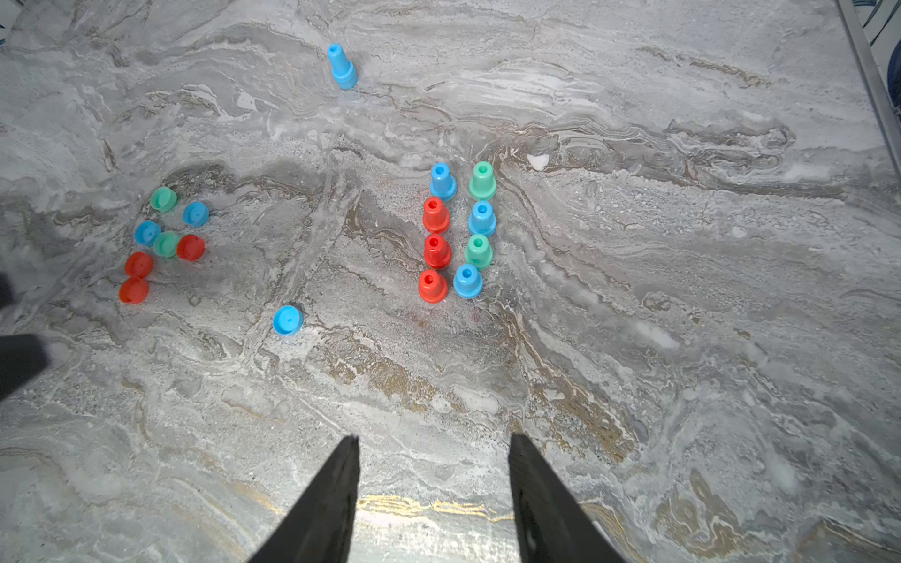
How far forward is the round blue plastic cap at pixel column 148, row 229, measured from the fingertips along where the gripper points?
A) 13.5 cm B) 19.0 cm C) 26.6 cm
C) 26.6 cm
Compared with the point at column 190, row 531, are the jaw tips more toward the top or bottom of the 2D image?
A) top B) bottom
A) top
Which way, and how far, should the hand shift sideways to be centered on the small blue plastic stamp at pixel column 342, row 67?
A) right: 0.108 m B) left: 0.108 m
B) left: 0.108 m
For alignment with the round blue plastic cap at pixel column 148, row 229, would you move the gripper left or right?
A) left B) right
A) left
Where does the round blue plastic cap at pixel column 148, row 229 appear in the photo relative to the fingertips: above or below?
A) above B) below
A) above
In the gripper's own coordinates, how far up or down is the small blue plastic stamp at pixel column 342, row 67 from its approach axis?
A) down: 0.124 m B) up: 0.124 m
B) up: 0.124 m
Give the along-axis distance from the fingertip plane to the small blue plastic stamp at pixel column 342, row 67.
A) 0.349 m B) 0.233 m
A) 0.349 m
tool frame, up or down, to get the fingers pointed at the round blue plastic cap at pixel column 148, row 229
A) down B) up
A) down
